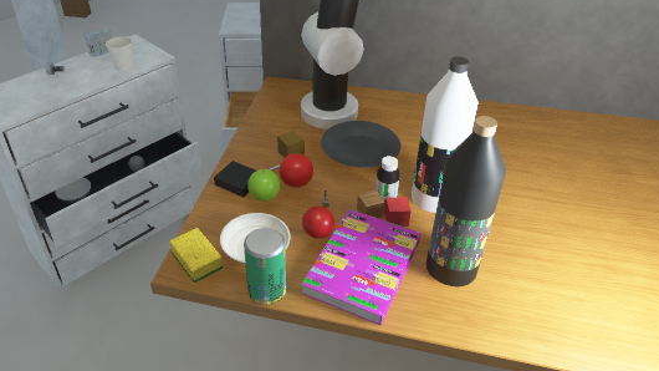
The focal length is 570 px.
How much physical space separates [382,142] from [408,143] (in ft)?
0.199

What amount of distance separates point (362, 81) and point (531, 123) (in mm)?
422

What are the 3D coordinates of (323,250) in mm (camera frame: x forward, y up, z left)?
(1034, -117, 12)

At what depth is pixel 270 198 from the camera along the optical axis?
1143 millimetres

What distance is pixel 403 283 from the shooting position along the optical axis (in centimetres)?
101.8

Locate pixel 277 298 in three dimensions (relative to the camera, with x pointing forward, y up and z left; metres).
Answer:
(0.963, -0.188, 0.088)

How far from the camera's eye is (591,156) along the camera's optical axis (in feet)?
4.318

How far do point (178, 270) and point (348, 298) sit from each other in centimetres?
30.9

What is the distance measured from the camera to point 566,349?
0.935 m

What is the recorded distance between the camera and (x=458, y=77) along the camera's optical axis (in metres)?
0.993

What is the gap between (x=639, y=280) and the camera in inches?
41.26

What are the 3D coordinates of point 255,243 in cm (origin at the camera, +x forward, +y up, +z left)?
(90.6, -9.2, 11.8)

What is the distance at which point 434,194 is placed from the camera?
112.9cm

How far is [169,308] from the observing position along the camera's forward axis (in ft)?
6.294

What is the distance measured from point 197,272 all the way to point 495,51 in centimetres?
88.1

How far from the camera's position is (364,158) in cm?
127.6
